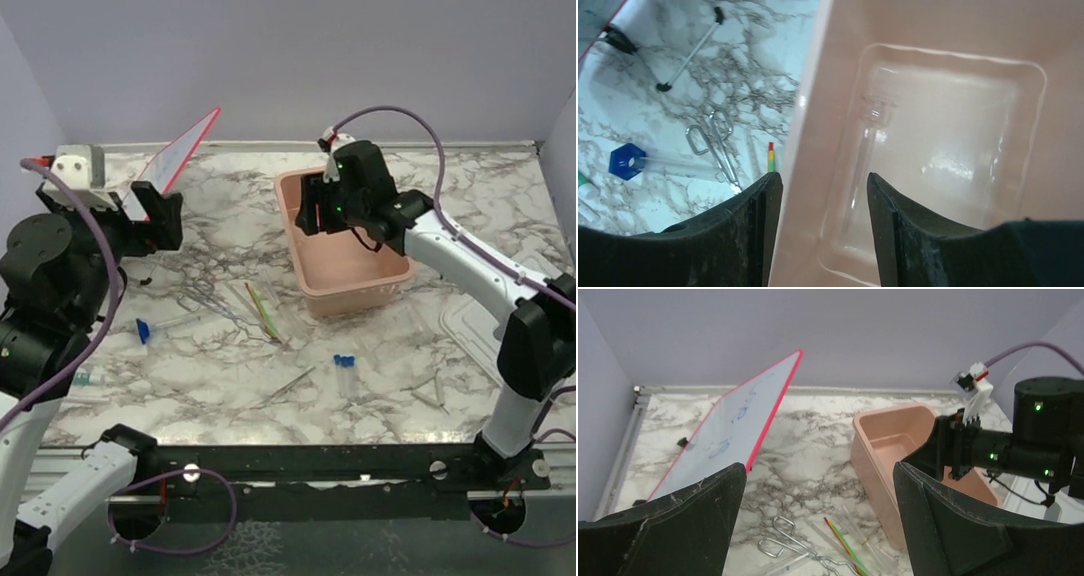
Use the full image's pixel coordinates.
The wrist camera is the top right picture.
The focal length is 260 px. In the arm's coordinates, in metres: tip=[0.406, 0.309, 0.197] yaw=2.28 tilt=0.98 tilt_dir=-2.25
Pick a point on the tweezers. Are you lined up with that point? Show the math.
Tweezers: at (720, 143)
Spot straight below the gripper: (866, 171)
Offset right in the image ≈ -0.214 m
Offset up in the image ≈ 0.041 m
Image right, in the arm's axes = (cos(yaw), sin(yaw)) = (cos(2.28), sin(2.28)) = (-0.651, 0.759)
Image up, in the arm's axes = (-sin(yaw), cos(yaw)) = (-0.759, -0.651)
Move = offset right * image right + offset up * image up = -0.214 * (-0.651, 0.759) + 0.041 * (-0.759, -0.651) = (0.108, -0.189) m
New position = tip + move = (0.406, 0.309) + (0.108, -0.189) = (0.514, 0.120) m
Length of the move = sqrt(0.108^2 + (-0.189)^2) = 0.218 m
Lined up (within 0.02 m)? 0.218 >= 0.02, so no
